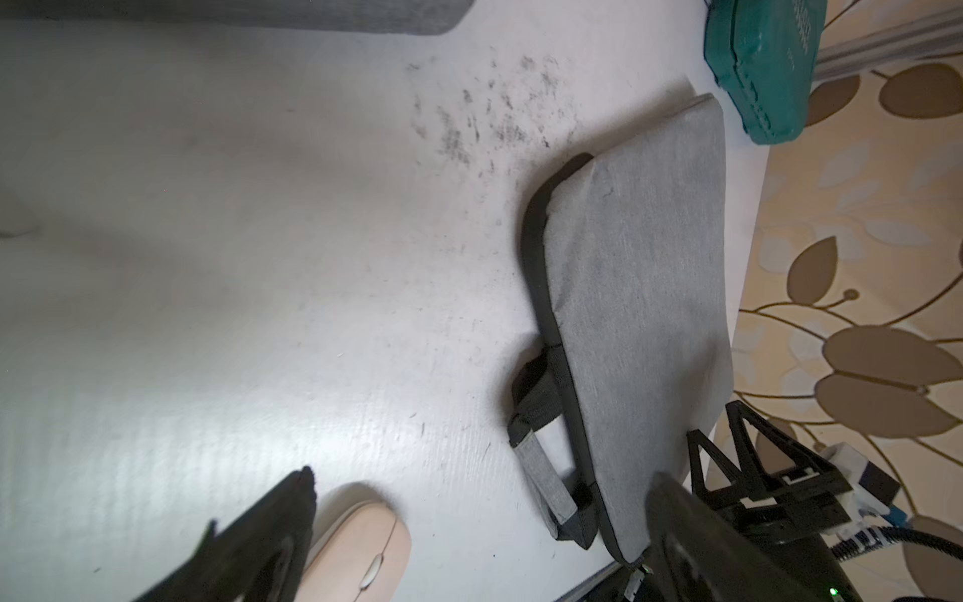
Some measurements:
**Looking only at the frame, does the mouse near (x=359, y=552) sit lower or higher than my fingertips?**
In the frame, the mouse near (x=359, y=552) appears lower than the fingertips.

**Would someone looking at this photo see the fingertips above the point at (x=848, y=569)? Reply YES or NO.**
YES.

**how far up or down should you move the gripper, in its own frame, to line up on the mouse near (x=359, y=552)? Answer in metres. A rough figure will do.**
You'd move 0.10m down.

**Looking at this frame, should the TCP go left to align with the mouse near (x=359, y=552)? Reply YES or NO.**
YES

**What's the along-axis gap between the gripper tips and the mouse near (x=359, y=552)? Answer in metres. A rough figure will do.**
Still 0.04m.

